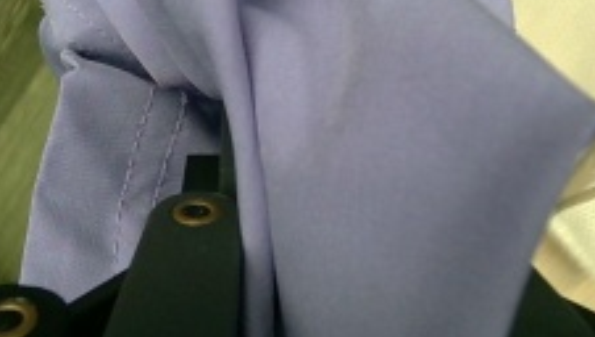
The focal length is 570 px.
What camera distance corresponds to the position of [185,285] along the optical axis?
0.215 ft

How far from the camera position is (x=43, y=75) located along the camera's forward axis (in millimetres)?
465

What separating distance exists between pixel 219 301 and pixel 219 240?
0.012m

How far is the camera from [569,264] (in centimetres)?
43.5

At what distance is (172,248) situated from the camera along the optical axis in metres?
0.072

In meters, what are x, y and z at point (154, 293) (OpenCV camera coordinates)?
(-0.016, 0.014, 0.064)

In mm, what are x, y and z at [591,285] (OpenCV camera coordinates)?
(208, 83, 433)

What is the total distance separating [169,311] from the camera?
6.1 cm

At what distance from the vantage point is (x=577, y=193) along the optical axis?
0.397 metres

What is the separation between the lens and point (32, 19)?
0.463 m

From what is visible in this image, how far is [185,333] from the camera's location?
0.190 ft

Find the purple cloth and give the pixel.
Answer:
[322, 114]
